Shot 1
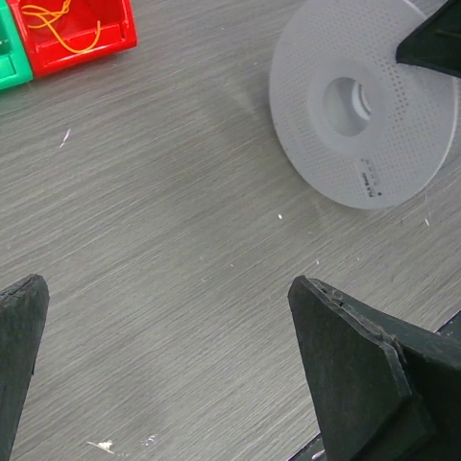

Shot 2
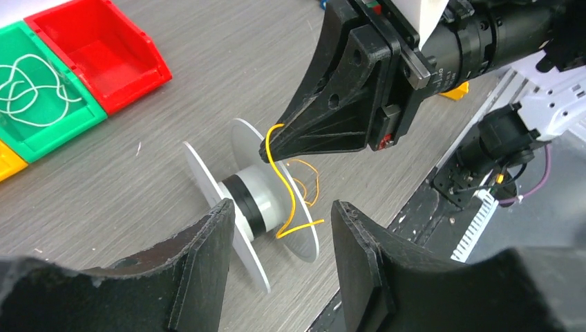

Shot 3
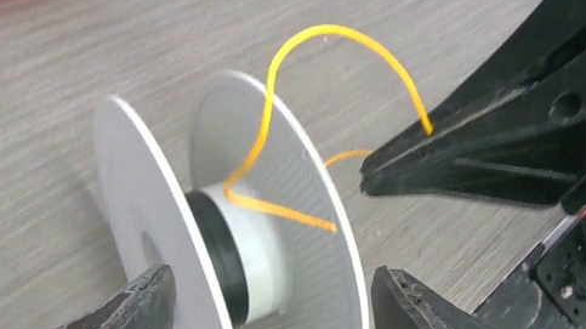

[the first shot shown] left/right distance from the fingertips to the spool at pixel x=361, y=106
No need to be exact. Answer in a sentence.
I need to move sideways to line up with the spool at pixel x=361, y=106, and the move is 17 cm right.
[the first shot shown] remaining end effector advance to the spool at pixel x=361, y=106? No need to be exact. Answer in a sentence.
Projected onto the approach axis, the distance from the fingertips to the spool at pixel x=361, y=106 comes to 26 cm.
